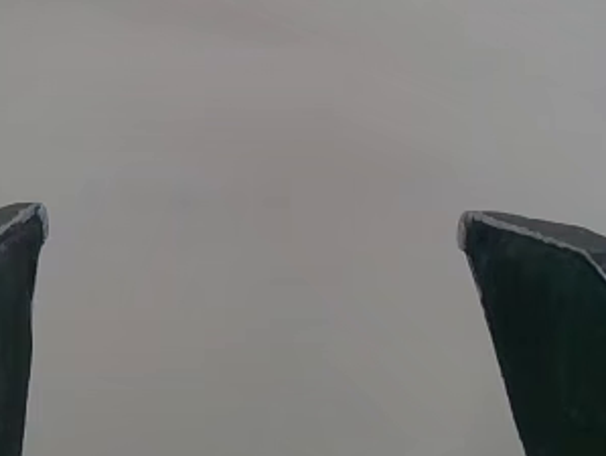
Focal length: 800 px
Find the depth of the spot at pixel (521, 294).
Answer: 9.2 cm
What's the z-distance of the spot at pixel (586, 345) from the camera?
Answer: 7.9 cm
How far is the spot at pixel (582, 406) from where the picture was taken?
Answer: 8.1 cm
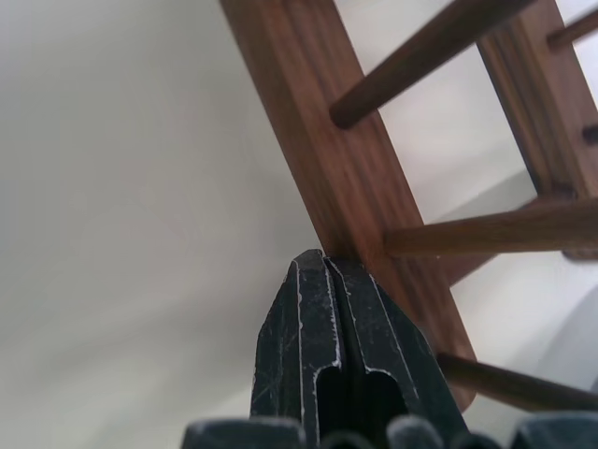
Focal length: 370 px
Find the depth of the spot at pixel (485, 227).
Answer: 7.6 cm
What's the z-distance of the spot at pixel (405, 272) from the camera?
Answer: 10.1 cm
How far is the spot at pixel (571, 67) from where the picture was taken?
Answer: 14.6 cm
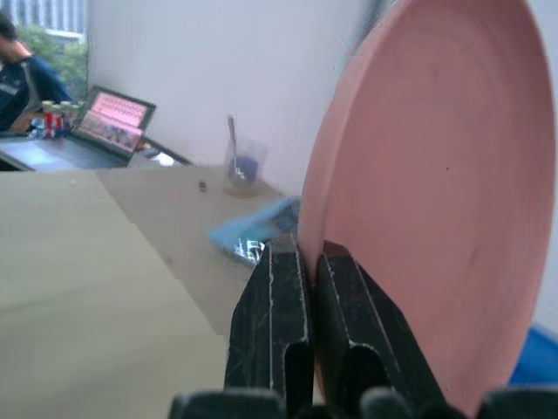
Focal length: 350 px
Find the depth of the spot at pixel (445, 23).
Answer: 12.7 cm
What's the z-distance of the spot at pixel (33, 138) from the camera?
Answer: 105.9 cm
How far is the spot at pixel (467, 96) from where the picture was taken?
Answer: 15.1 cm
